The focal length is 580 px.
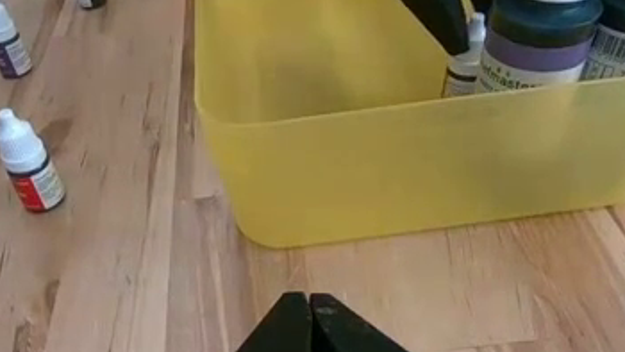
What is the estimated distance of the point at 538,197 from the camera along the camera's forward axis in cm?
22.8

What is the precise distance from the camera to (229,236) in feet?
0.778

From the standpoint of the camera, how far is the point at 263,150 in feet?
0.608

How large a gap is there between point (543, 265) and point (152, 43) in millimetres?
258

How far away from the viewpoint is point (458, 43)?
0.257 metres

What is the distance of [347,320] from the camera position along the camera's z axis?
0.090m

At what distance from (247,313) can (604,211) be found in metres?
0.148

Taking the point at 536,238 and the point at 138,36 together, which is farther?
the point at 138,36

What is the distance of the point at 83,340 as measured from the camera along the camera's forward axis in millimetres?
200

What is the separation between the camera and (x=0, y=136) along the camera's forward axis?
22.6 cm

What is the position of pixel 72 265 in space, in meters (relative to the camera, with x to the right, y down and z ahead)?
(-0.098, 0.036, 0.226)

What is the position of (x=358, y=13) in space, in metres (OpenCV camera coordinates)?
(0.027, -0.101, 0.375)

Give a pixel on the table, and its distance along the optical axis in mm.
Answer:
(25, 161), 232 mm

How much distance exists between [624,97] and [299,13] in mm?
225

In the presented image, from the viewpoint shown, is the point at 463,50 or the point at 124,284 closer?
the point at 124,284

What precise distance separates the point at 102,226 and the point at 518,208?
0.555ft

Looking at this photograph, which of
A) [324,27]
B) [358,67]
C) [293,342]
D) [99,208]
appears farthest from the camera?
[324,27]

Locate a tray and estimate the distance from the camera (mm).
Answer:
[427, 161], 202 mm

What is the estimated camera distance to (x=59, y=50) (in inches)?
14.19
